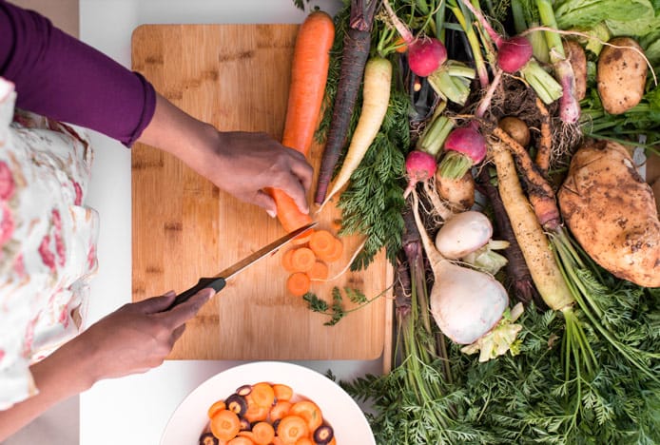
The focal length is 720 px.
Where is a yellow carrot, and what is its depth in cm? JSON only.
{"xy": [365, 120], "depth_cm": 74.6}
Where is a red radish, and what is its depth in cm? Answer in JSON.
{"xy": [462, 151], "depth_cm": 74.9}
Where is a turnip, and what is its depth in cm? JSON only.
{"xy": [464, 299], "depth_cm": 73.5}
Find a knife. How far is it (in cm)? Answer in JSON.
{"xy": [239, 266], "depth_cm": 71.2}
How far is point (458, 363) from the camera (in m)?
0.78
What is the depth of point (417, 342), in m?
0.78
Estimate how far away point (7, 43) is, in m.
0.53
